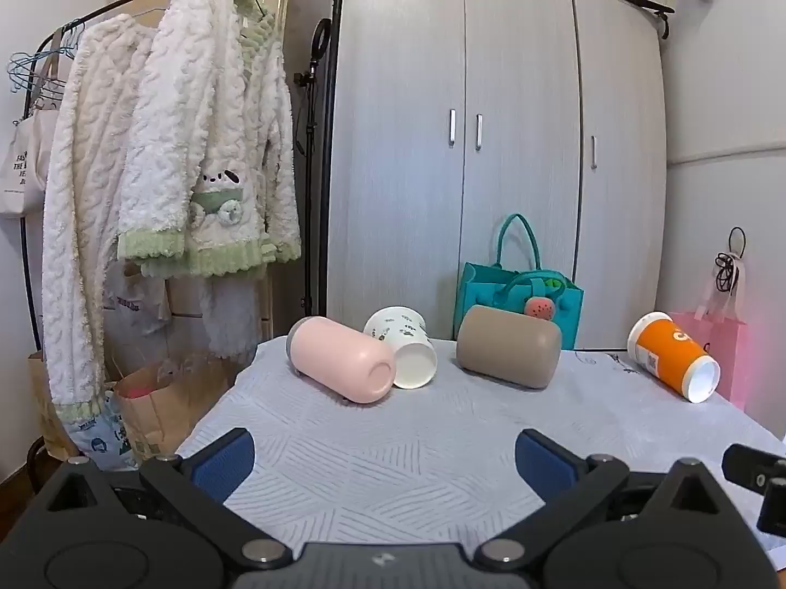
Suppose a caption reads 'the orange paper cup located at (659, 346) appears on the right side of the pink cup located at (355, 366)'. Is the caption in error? no
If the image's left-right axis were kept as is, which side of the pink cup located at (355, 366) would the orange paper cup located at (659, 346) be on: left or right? right
